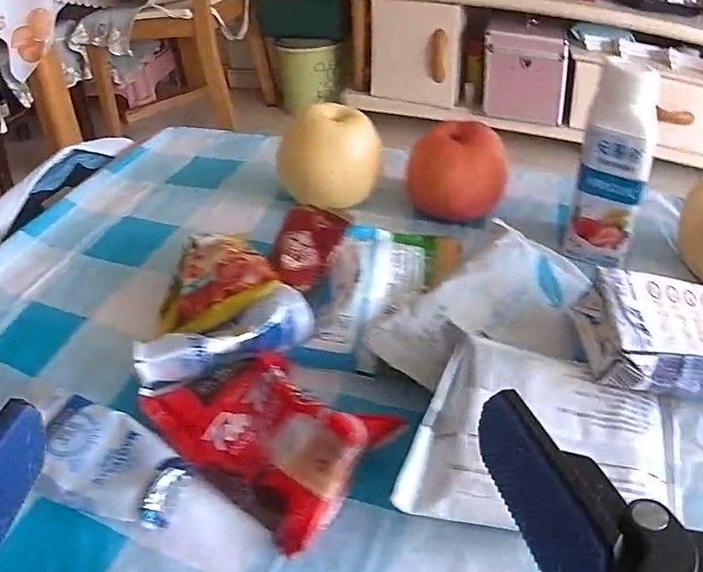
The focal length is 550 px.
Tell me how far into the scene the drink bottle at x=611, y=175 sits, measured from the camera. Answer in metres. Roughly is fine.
0.32 meters.

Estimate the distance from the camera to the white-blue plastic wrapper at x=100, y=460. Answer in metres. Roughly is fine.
0.22 meters.

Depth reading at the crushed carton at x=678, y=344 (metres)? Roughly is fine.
0.24 meters.

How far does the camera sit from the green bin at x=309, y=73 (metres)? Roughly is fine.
1.56 meters.

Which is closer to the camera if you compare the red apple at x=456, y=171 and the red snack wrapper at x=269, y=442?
The red snack wrapper.

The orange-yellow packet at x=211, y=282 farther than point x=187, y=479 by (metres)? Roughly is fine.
0.06 meters.

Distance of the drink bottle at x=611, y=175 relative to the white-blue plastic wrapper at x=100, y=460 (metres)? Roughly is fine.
0.33 meters.

